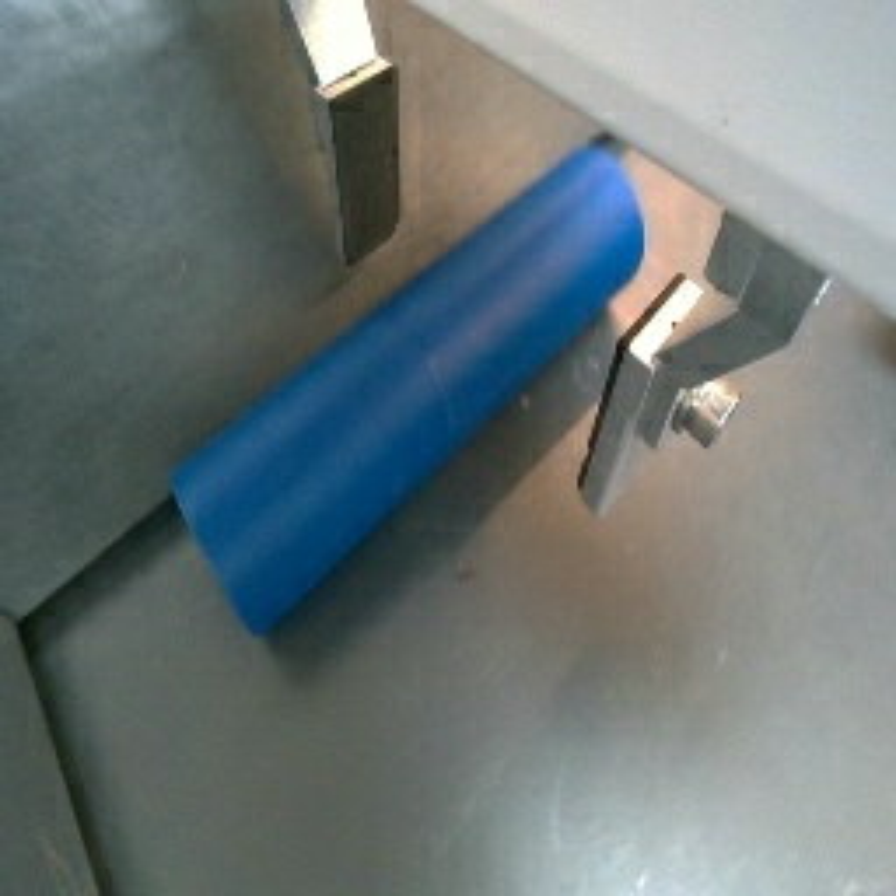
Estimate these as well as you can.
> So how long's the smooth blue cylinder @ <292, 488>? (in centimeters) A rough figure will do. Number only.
15
